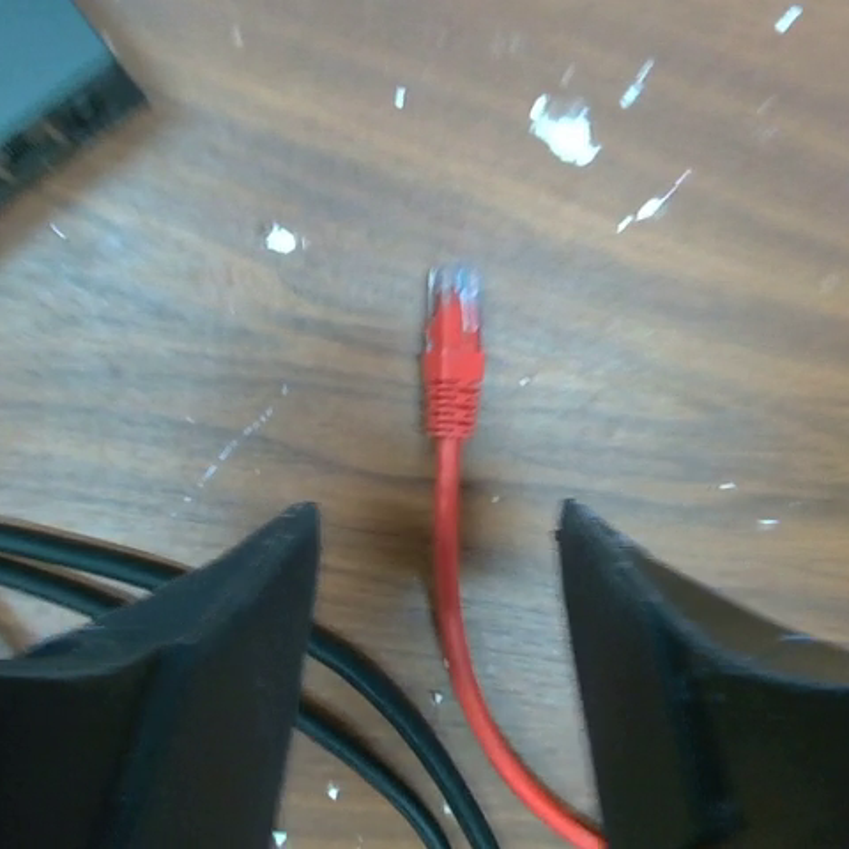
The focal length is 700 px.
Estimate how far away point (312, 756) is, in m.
0.188
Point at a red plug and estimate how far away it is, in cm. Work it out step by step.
Position in the image: (453, 345)
Opposite edges: (453, 264), (453, 437)
Span in the image = 437 - 264 = 173 px
Real span ~ 4.5 cm
Distance = focal length * real span / span in the image = 700 * 4.5 / 173 = 18.2 cm
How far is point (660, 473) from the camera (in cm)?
19.1
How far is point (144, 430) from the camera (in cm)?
17.5
